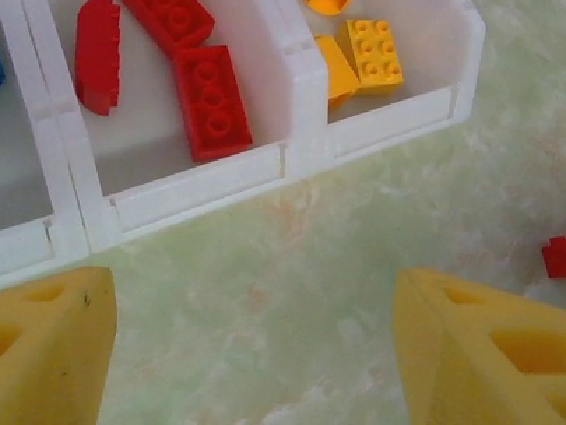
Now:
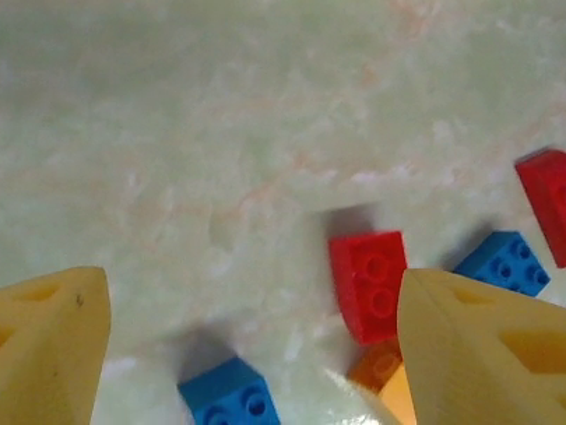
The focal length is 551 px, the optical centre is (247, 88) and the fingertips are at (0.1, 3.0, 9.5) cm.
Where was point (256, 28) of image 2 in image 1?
[128, 286]
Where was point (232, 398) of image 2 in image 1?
out of view
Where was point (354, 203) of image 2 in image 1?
out of view
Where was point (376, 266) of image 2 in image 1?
out of view
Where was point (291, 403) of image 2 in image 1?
out of view
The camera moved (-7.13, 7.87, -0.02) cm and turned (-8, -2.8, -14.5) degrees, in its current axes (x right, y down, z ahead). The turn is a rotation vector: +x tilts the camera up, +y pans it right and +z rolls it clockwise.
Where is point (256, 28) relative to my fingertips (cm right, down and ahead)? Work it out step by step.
Match in image 1: (128, 286)
Lens distortion: small
Without the rotation = (128, 286) rotated by (8, 2.8, 14.5) degrees = (125, 171)
Disparity in y = 171 - 28 = 143 px
Pixels from centre = 171 - 88 = 83 px
Depth = (focal length * move down - pixels from centre * move ahead) / disparity = (551 * 7.87 - 83 * (-0.02)) / 143 = (4336.37 - (-1.66)) / 143 = 4338.03 / 143 = 30.3 cm
Right of the camera = (x - centre x) * depth / focal length = (256 - 247) * 30.3 / 551 = 0.5 cm
Down from the camera = (y - centre y) * depth / focal length = (28 - 88) * 30.3 / 551 = -3.3 cm
From the fingertips = (right, down, depth) - fingertips = (0.5, -3.3, 30.3) - (0.1, 3.0, 9.5) = (0.4, -6.3, 20.8) cm
Is that point where the fingertips would close? no
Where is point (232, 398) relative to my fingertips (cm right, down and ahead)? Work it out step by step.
Match in image 1: out of view, so can't triangulate
Estimated depth ≈ 22.0 cm
Right of the camera = (x - centre x) * depth / focal length = (232 - 247) * 22.0 / 551 = -0.6 cm
Down from the camera = (y - centre y) * depth / focal length = (398 - 88) * 22.0 / 551 = 12.4 cm
From the fingertips = (right, down, depth) - fingertips = (-0.6, 12.4, 22.0) - (0.1, 3.0, 9.5) = (-0.7, 9.4, 12.5) cm
Is that point where the fingertips would close? no
